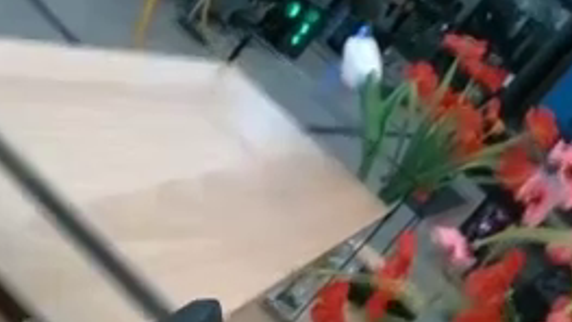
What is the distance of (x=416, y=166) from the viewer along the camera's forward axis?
0.64 m

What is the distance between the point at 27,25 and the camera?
116.33 inches

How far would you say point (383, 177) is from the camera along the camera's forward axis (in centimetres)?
64.2

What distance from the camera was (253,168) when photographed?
0.47 metres

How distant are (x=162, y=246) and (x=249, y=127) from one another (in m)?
0.22

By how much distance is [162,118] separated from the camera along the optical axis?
43.6cm

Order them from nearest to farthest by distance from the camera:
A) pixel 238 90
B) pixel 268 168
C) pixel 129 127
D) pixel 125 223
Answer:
pixel 125 223 < pixel 129 127 < pixel 268 168 < pixel 238 90

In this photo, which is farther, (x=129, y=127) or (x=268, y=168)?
(x=268, y=168)

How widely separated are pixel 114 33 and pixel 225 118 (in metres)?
2.99

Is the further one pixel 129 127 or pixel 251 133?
pixel 251 133

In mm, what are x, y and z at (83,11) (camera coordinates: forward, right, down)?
(3345, -898, -668)

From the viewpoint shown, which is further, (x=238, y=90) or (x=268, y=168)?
(x=238, y=90)

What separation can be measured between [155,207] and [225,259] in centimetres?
4.2

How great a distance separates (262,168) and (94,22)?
3.03 m

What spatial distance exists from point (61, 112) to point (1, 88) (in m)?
0.03

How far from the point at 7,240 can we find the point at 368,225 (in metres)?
0.32

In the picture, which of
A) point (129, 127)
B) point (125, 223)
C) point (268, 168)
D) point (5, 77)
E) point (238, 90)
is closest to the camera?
point (125, 223)

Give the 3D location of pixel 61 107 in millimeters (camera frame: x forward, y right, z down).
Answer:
(365, -109, -26)

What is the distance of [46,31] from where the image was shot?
3000 mm

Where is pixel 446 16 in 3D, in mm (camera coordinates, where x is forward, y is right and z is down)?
(4367, 1013, -905)

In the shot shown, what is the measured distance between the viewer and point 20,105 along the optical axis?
1.124ft

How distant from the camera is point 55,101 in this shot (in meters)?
0.37

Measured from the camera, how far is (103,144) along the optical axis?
1.188ft
